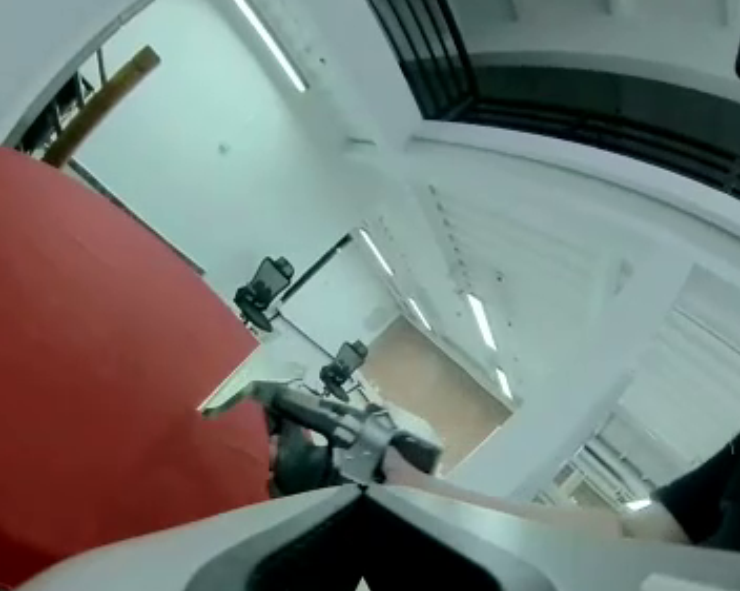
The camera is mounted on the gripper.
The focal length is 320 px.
* **real distance the surface at column 535, row 196 to the surface at column 297, row 104:** 2.85 m
* **the surface at column 524, row 219 compared to the surface at column 438, row 70, nearer:** The surface at column 524, row 219
* **camera-to-surface at column 194, row 144 distance:** 3.02 m
* **depth of the surface at column 297, row 104:** 3.41 m
* **distance from camera to the surface at column 528, row 263:** 2.94 m
* **the surface at column 535, row 196 depth:** 1.95 m
* **the surface at column 204, row 425 observed depth:** 0.43 m
* **distance between the surface at column 438, row 70 and the surface at column 524, row 219:** 1.90 m
